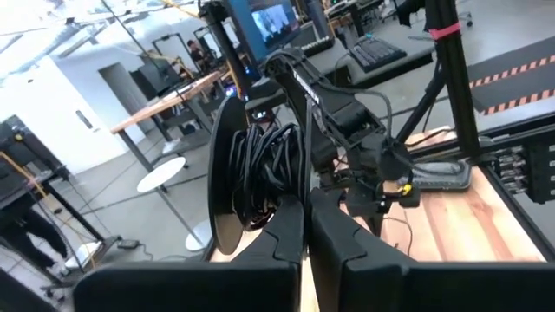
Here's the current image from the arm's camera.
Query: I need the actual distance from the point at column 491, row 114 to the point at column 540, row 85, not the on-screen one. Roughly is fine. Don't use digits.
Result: Forty centimetres
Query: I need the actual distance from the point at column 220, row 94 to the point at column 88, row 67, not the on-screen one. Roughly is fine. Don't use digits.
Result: Three hundred thirty centimetres
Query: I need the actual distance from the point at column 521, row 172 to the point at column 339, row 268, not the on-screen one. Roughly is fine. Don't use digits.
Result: Eighty-five centimetres
